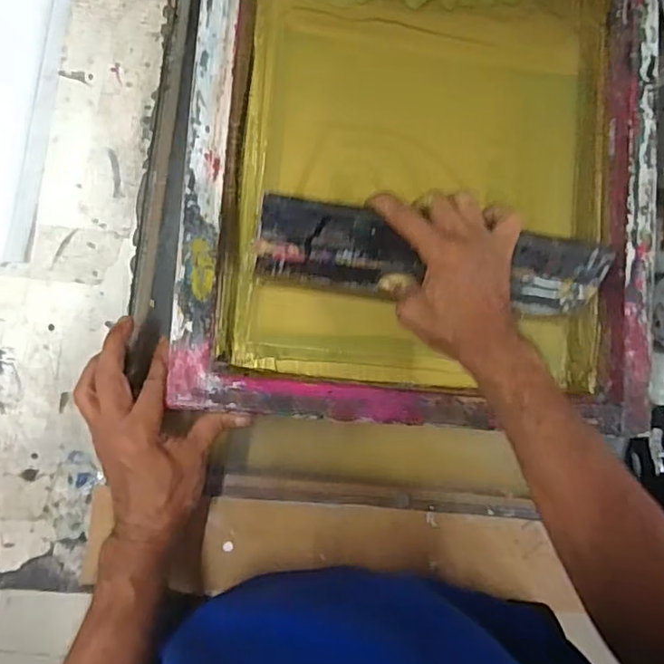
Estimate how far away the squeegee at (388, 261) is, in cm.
46.8
